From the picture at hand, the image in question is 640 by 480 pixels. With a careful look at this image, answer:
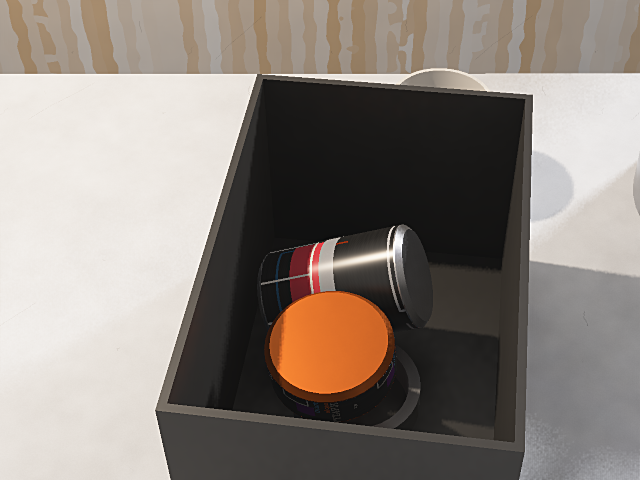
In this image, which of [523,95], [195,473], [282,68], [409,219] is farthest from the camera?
[282,68]

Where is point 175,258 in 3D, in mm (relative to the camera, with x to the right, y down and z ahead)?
(-120, 15, 911)

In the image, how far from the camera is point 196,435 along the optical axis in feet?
2.008

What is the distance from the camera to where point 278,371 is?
69.9 centimetres

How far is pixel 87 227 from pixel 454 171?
320 millimetres

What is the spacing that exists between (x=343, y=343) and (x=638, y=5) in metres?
0.834

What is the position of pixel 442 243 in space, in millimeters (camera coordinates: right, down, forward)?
(100, 3, 896)

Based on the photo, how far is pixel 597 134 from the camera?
1007 millimetres

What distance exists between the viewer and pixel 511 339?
26.98 inches

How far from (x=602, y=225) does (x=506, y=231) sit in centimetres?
10.8

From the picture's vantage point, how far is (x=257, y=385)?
0.816m

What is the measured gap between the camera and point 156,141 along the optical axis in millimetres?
1013

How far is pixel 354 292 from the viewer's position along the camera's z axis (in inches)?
29.56

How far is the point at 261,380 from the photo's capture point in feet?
2.686

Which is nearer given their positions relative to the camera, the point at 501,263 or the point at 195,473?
the point at 195,473

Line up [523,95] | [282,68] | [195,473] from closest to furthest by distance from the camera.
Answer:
[195,473], [523,95], [282,68]

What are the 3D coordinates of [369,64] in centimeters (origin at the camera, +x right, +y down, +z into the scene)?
(6.5, -22.9, 143.4)

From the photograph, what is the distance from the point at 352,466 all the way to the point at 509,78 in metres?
0.562

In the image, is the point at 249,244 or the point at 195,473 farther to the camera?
the point at 249,244

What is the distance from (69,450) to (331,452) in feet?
0.852

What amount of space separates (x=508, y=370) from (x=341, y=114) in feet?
0.784

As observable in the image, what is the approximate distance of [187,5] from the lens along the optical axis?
1.375 metres

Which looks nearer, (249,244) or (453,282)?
(249,244)
